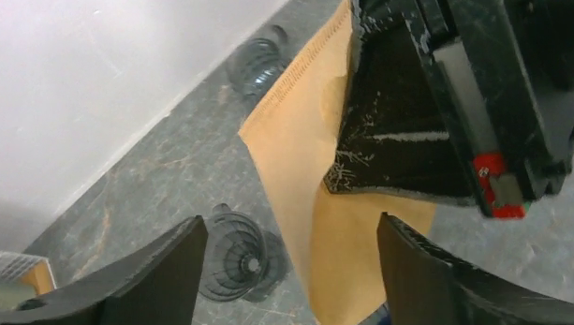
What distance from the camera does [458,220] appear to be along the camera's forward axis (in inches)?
18.33

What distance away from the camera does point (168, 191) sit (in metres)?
0.632

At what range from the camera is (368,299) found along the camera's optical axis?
17.9 cm

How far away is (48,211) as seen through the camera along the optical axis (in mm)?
688

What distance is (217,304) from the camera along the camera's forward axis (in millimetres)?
534

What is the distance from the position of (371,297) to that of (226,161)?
1.502 ft

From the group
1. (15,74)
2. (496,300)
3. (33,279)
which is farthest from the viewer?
(33,279)

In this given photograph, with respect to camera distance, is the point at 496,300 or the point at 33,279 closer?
the point at 496,300

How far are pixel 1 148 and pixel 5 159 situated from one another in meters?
0.021

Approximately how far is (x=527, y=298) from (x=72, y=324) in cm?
8.1

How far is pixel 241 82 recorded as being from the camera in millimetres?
636

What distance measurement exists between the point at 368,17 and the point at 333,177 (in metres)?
0.071

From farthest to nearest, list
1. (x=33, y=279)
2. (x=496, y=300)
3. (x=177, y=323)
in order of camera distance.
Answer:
1. (x=33, y=279)
2. (x=177, y=323)
3. (x=496, y=300)

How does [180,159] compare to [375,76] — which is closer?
[375,76]

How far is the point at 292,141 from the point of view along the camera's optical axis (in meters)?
0.179

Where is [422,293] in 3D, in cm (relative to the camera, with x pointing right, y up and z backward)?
(3.3, -3.2, -9.7)

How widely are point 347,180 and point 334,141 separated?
17 millimetres

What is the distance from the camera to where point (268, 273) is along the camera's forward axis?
525mm

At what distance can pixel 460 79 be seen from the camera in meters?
0.096

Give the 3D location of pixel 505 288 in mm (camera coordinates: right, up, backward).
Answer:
(46, -26, -82)

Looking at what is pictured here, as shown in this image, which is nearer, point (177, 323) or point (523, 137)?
point (523, 137)

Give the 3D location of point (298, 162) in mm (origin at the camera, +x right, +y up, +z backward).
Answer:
(5, 0, -179)

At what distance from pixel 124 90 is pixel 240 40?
206 mm
